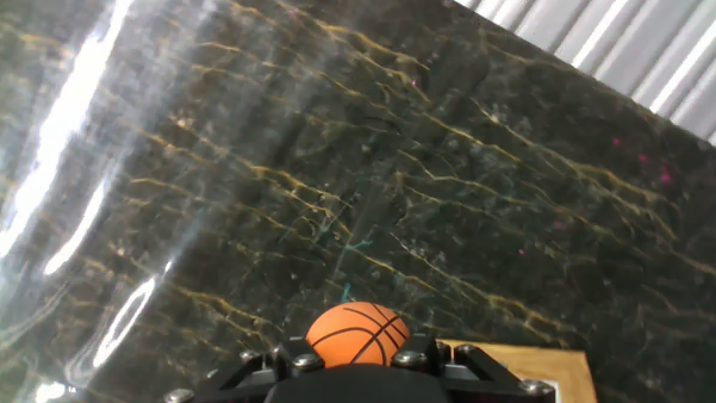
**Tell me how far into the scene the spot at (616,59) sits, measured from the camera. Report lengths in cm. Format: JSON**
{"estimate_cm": 46.6}

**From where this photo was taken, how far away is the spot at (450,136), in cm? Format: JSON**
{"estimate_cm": 49.3}

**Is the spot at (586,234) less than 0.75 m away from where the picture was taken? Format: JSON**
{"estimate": true}

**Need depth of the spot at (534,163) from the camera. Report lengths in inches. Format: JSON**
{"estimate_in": 19.2}

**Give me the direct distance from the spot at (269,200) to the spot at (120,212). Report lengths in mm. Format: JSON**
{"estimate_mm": 153}

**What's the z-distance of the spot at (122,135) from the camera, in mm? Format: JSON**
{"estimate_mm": 529}

